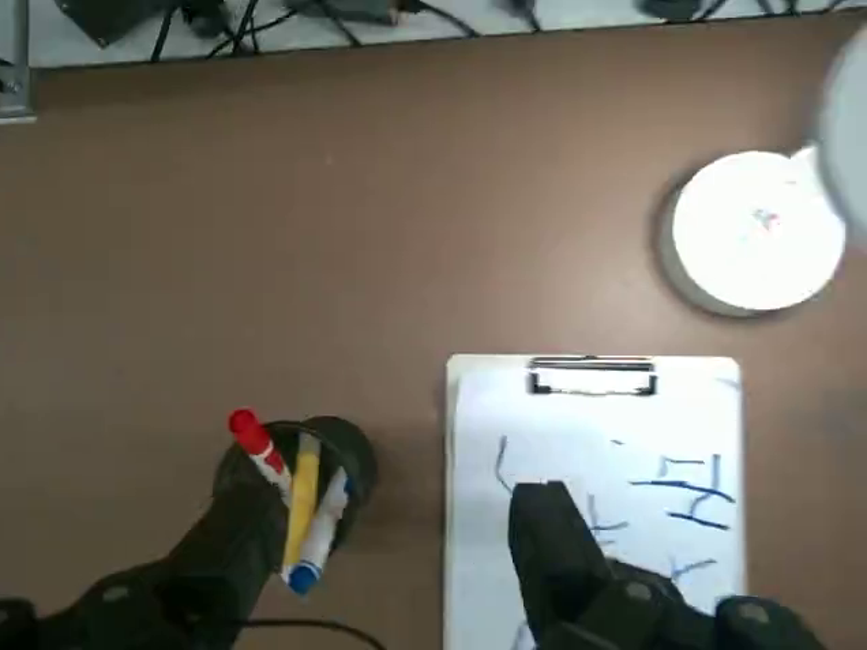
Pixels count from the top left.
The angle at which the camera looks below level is 83°.
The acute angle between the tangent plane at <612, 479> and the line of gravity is 89°.
